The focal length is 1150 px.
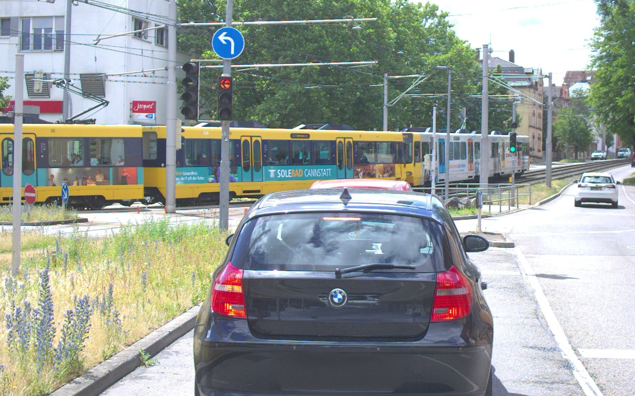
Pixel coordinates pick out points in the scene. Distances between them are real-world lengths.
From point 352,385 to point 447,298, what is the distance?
86 centimetres

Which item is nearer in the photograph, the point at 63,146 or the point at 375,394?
the point at 375,394

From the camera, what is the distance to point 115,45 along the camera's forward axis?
70832 mm

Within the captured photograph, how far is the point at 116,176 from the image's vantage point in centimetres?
4576

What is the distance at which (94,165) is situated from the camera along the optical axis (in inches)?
1784

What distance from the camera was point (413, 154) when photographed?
6177 cm

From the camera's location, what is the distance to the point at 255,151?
51087 mm

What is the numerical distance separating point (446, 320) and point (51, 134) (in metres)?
39.9

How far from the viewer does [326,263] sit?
765cm

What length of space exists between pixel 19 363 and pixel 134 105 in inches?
2509

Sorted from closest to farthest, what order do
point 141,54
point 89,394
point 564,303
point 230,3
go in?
point 89,394 → point 564,303 → point 141,54 → point 230,3

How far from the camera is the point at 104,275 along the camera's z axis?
48.3 ft

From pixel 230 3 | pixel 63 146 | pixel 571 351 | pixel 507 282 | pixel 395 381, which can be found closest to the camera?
pixel 395 381

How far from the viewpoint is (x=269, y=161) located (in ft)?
170

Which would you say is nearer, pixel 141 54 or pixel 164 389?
pixel 164 389

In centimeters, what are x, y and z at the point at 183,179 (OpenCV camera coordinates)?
(-491, -69, 4207)

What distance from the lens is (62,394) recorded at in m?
7.53

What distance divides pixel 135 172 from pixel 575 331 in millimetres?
36070

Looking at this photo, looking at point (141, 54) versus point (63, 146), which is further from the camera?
point (141, 54)

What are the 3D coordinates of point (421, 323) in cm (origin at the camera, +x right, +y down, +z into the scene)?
(54, 66, 604)

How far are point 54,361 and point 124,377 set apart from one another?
2.00 feet

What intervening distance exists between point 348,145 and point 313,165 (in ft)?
10.4

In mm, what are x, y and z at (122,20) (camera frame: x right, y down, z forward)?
(-12019, -10867, 70767)
